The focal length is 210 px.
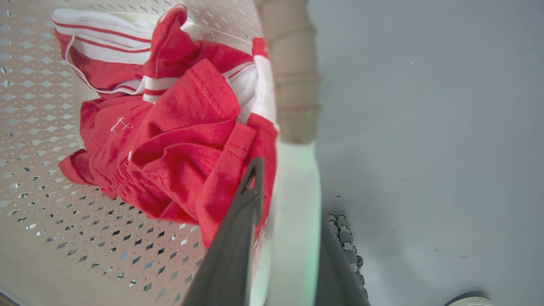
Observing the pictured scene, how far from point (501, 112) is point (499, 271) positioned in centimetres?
35.1

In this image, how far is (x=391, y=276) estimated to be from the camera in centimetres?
47.4

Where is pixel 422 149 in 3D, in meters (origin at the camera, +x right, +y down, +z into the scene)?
(0.305, -0.003, 0.414)

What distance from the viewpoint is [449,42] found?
0.358 meters

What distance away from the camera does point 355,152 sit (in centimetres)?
44.1

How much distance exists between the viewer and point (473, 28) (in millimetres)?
346

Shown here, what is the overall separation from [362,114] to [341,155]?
92mm

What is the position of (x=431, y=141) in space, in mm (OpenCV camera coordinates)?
(318, -19, 407)

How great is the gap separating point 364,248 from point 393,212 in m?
0.111

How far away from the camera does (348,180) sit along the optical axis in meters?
0.461

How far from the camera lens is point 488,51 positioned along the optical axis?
0.354 metres

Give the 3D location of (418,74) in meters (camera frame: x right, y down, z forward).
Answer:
(0.275, -0.141, 0.382)

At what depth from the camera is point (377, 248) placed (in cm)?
48.6

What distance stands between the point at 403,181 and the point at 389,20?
314 mm

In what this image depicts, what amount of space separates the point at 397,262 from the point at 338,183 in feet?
0.782

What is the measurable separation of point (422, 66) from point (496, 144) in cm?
21.4

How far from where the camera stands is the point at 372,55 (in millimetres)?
387

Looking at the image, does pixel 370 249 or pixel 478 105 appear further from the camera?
pixel 370 249

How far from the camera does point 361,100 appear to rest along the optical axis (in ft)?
1.351
